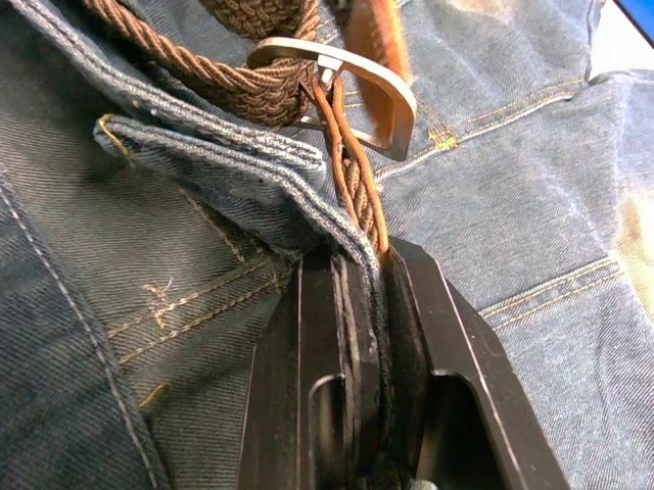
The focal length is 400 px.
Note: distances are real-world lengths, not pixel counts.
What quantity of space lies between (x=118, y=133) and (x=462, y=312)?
0.07 m

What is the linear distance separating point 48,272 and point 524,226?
0.480 ft

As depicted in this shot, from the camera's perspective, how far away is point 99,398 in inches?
3.48

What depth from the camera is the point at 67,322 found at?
92mm

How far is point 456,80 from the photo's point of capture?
0.579 feet

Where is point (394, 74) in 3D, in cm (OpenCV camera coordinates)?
(1.5, -3.6, 8.6)

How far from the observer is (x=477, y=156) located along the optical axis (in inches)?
6.17

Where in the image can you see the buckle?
[352, 86]

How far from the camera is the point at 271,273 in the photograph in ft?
0.38

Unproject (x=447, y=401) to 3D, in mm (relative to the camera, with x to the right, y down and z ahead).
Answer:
(18, 24, 58)

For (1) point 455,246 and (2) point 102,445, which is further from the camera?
(1) point 455,246

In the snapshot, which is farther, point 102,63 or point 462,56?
point 462,56

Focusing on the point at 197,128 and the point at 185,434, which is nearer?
the point at 197,128

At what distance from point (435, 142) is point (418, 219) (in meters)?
0.04

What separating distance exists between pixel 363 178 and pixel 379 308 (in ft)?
0.09

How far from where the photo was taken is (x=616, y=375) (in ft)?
0.41

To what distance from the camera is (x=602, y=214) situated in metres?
0.16

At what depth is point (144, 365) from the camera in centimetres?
9.4
